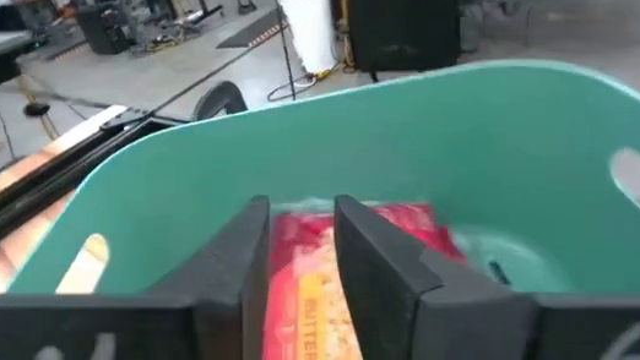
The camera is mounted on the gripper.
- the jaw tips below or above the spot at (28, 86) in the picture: below
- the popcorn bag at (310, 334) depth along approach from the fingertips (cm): 5.1
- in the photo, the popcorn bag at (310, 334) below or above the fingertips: below
